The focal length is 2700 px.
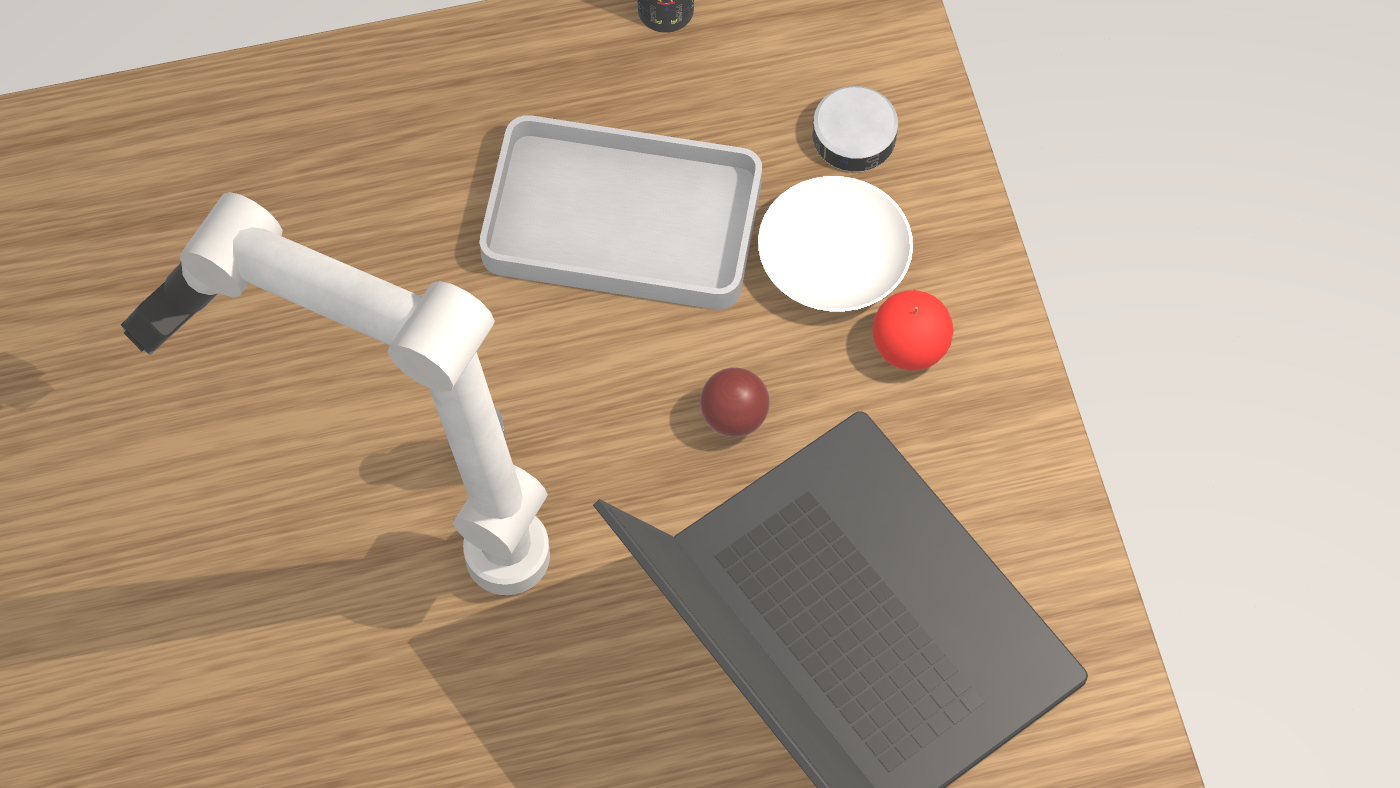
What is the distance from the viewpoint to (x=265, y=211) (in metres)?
2.28

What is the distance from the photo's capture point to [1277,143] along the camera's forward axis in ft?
12.65

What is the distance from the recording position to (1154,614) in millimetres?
3541

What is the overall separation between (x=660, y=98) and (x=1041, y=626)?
68.2cm

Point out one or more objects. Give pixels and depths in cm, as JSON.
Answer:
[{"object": "laptop", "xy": [859, 616], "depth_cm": 250.8}, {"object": "can", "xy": [855, 128], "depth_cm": 271.4}]

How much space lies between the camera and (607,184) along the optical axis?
107.12 inches

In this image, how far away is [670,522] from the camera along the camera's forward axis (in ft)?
8.41

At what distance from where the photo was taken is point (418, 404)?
261.5 centimetres

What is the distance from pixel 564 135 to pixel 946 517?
0.56 meters

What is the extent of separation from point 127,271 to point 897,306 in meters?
0.76

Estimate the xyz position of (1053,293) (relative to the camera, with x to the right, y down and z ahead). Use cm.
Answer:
(49.0, -13.9, 374.9)

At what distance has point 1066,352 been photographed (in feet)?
12.17

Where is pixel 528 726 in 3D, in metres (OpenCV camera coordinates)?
(-0.157, 0.304, 2.473)

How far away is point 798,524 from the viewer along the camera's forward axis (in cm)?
254.8

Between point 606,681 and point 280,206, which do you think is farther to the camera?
point 280,206

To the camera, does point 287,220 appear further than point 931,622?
Yes

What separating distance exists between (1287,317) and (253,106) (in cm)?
160.9

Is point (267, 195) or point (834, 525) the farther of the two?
point (267, 195)
